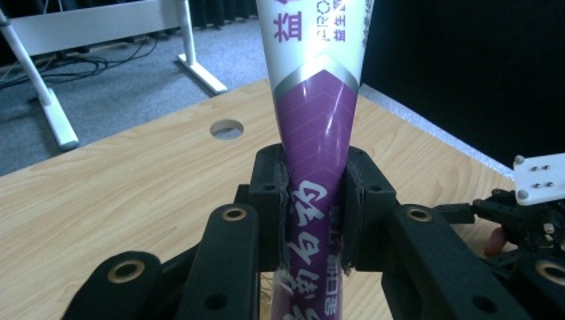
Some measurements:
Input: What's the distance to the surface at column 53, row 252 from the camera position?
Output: The camera is 11.0 in from the surface at column 53, row 252.
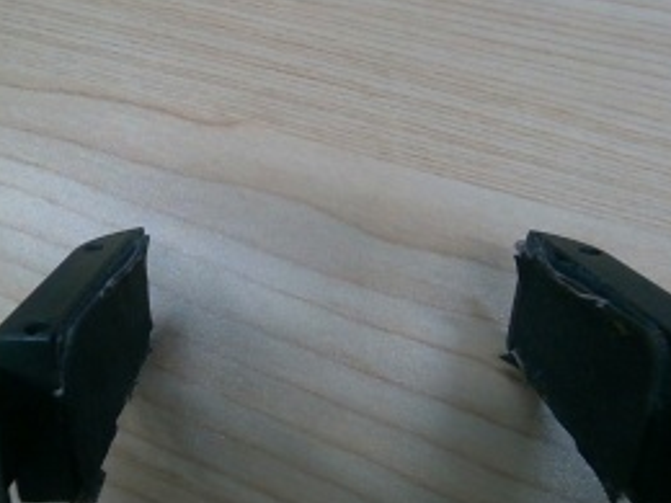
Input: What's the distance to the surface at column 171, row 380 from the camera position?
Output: The camera is 3.9 in from the surface at column 171, row 380.
